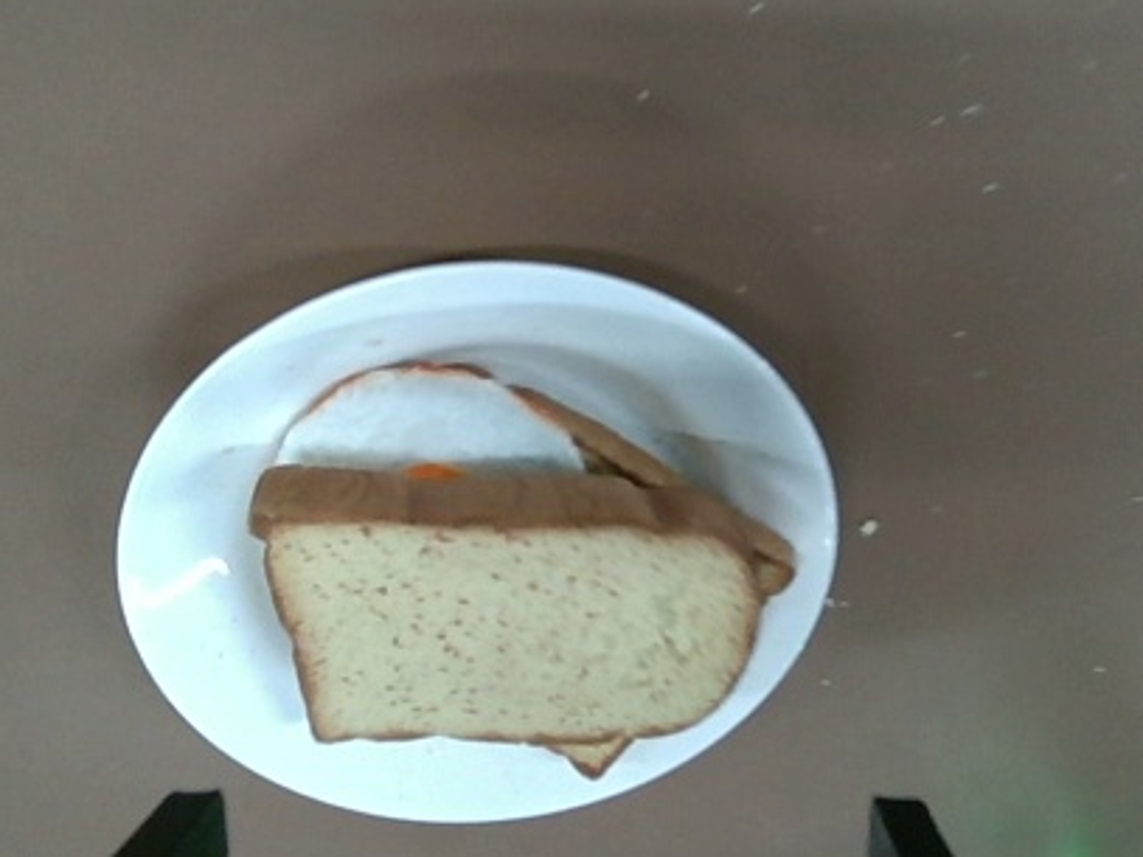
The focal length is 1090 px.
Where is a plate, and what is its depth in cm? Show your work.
Position in the image: (613, 347)
Opposite edges: (119, 542), (835, 542)
Span in pixels = 835 − 119 = 716 px
Physical span ≈ 22.1 cm
Depth = focal length × physical span / span in pixels = 1090 × 22.1 / 716 = 33.6 cm
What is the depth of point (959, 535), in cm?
41.2
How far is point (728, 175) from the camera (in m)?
0.322
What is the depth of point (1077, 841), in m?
0.533
